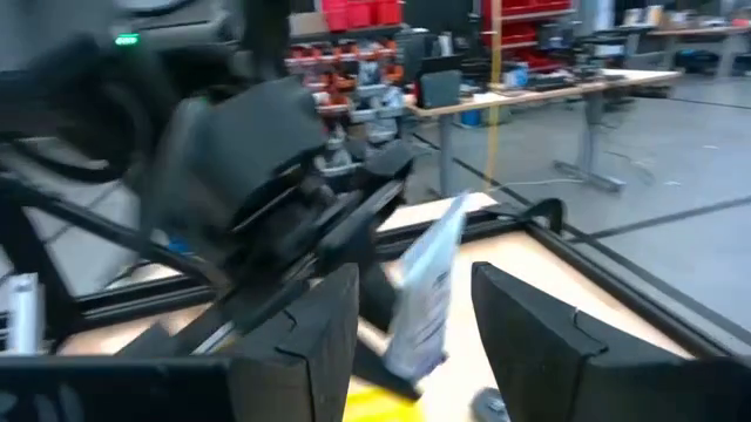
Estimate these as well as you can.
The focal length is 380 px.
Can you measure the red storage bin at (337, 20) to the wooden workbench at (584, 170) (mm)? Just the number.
2113
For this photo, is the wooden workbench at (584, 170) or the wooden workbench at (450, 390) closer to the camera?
wooden workbench at (450, 390)
